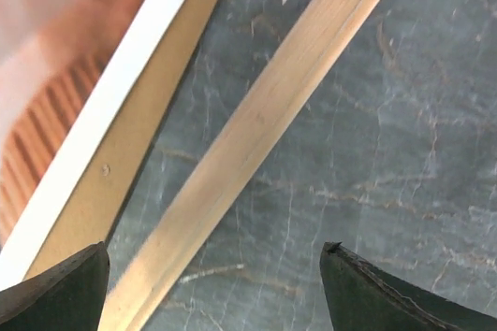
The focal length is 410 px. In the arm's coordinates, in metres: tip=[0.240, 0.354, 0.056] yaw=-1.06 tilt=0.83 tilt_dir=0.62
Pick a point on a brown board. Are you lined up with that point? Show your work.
Brown board: at (127, 140)
Spot straight below the gripper: (226, 235)
Gap right in the image ≈ -0.046 m
Gap up in the image ≈ 0.045 m
Image right, in the arm's axes = (cos(yaw), sin(yaw)) = (cos(-1.06), sin(-1.06)) = (0.489, -0.872)
Image up, in the arm's axes = (-sin(yaw), cos(yaw)) = (0.872, 0.489)
Move = gap right * image right + gap up * image up = -0.046 * (0.489, -0.872) + 0.045 * (0.872, 0.489) = (0.017, 0.062) m
New position = tip + move = (0.240, 0.354) + (0.017, 0.062) = (0.257, 0.416) m
Length of the move = sqrt(0.017^2 + 0.062^2) = 0.064 m
Lined up (within 0.02 m)? 0.064 >= 0.02, so no
